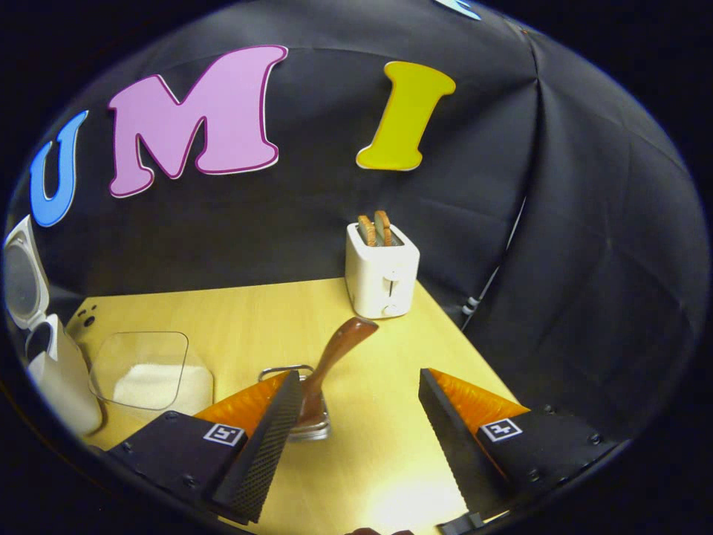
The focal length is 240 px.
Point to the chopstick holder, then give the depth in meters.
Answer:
(310, 430), 0.216 meters

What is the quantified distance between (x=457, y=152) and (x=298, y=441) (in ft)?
2.283

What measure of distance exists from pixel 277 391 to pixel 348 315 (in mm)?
414

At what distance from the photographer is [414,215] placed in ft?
1.886

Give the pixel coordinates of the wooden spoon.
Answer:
[344, 341]

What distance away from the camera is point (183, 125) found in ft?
0.824

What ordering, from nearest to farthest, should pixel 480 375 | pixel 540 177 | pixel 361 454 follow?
pixel 361 454 → pixel 480 375 → pixel 540 177

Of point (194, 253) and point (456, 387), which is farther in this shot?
point (194, 253)

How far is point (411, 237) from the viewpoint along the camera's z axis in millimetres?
612

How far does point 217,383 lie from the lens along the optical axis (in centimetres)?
31.3

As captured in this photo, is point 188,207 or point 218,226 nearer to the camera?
point 188,207

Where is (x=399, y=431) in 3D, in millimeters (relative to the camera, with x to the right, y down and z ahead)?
(66, 271, 268)

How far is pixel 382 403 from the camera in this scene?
0.316m

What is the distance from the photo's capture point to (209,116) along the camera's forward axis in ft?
0.865

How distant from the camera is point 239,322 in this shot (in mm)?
465

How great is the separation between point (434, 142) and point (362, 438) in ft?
2.107

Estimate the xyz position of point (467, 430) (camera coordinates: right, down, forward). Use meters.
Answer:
(0.045, 0.074, 0.067)

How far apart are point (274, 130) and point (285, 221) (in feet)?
0.737

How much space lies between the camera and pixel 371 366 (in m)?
0.385
